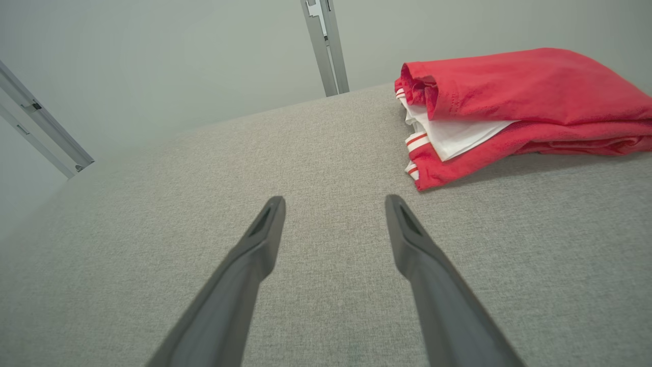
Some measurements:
Estimate how far from the lens the surface at <116, 279> is. (Unit: cm) Just the number.
=> 25.6
Judging from the image, how far is the surface at <211, 233> from the surface at <328, 316>? (Unit: cm) Just the number.
=> 15.3
Would the surface at <287, 84> be farther from the viewpoint than the surface at <328, 316>?
=> yep
